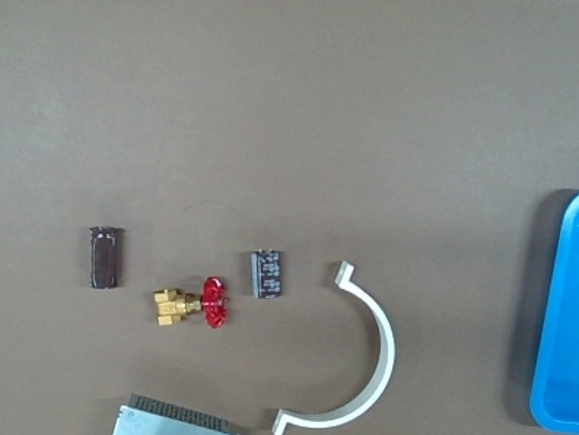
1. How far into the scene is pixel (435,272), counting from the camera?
Approx. 62.5 cm.
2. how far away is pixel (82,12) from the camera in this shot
Approx. 56.2 cm.
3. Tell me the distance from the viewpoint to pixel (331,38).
Approx. 59.8 cm.
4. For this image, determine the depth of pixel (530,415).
Approx. 65.0 cm.
